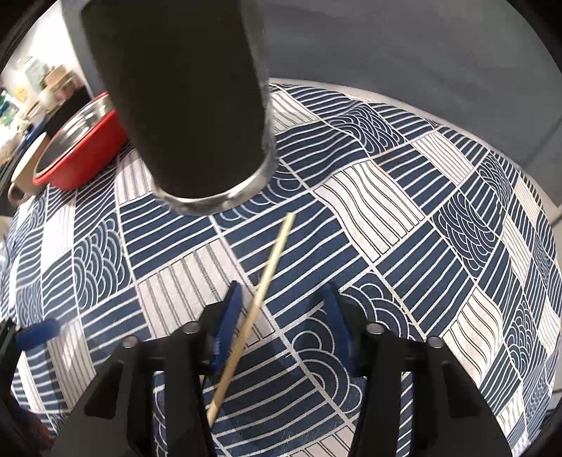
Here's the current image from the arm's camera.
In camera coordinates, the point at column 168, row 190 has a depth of 146 mm.
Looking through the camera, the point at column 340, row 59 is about 201 mm away.
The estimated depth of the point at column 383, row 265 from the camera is 134 mm.
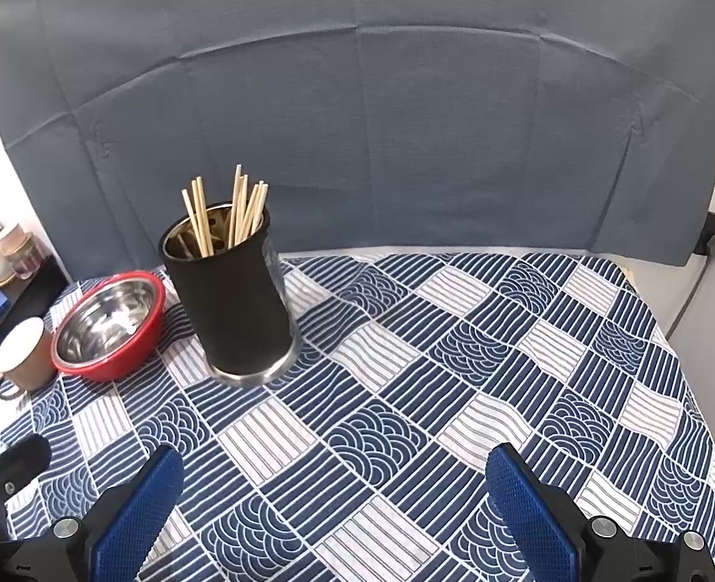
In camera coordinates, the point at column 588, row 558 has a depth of 54 mm.
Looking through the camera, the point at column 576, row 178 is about 449 mm away.
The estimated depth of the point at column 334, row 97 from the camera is 404 mm.
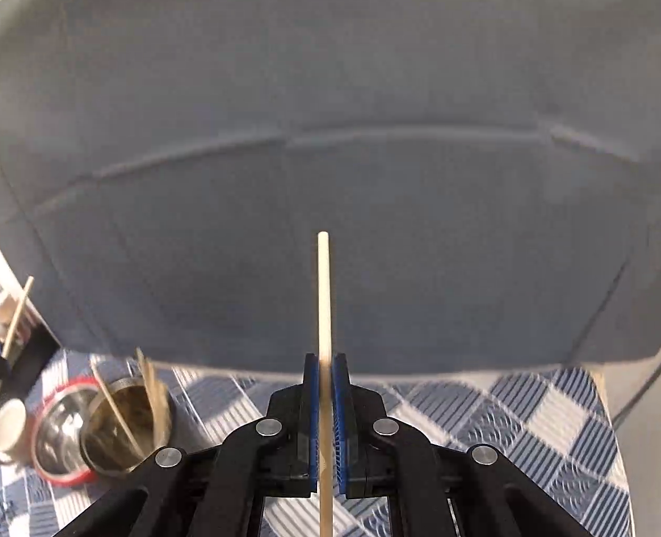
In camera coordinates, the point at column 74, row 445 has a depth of 316 mm.
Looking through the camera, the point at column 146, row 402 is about 257 mm away.
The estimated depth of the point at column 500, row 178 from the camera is 232 mm.
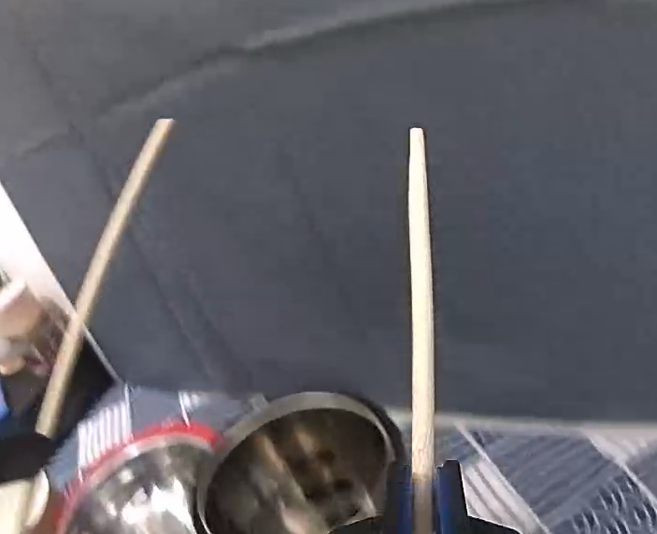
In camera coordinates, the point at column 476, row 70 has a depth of 281 mm.
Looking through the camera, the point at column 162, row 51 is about 361 mm away.
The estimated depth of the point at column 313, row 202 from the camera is 380 mm.
